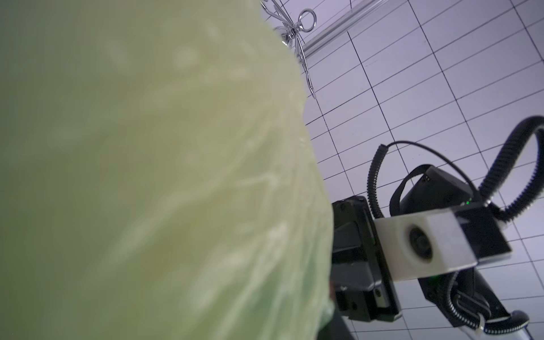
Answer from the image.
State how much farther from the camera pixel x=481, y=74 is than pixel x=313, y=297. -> 41.4 centimeters
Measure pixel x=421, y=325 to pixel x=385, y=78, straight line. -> 69.9 centimeters
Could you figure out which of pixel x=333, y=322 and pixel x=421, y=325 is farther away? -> Pixel x=421, y=325
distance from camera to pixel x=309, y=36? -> 59.7 centimeters
